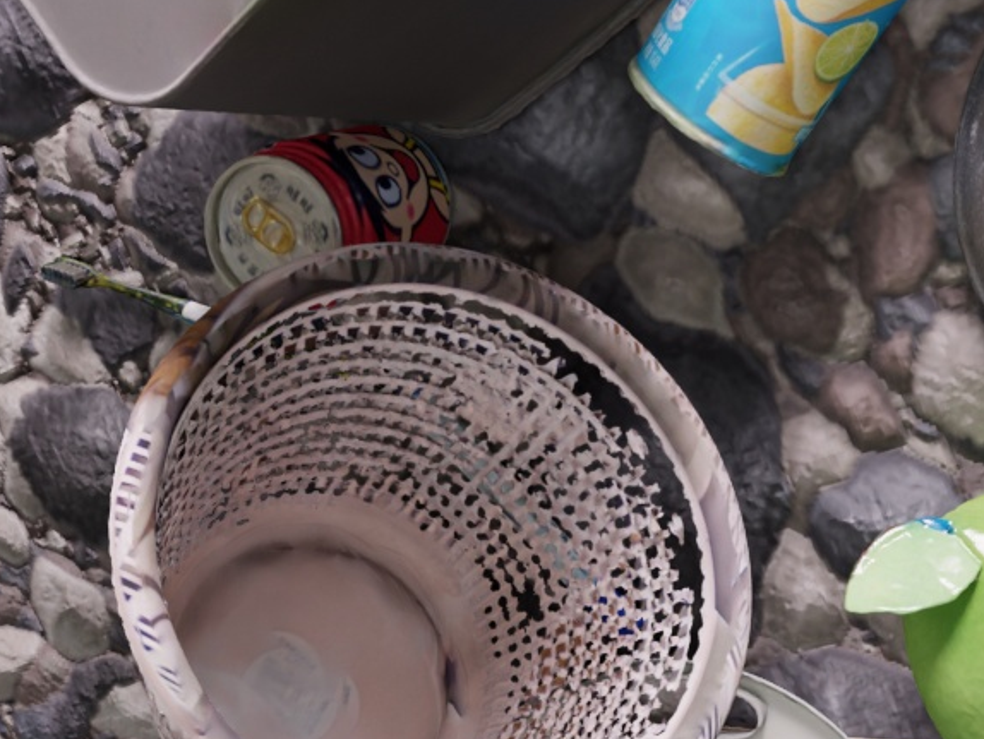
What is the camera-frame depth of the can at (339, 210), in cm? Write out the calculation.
Edges: (203, 228), (447, 178)
True size parallel to the image plane ≈ 10.0 cm
Size in the image = √((447 - 203)² + (228 - 178)²) = 249 px
Focal length ≈ 1570 px
Distance from the camera = focal length · true size / size in the image = 1570 · 10.0 / 249 = 63.1 cm
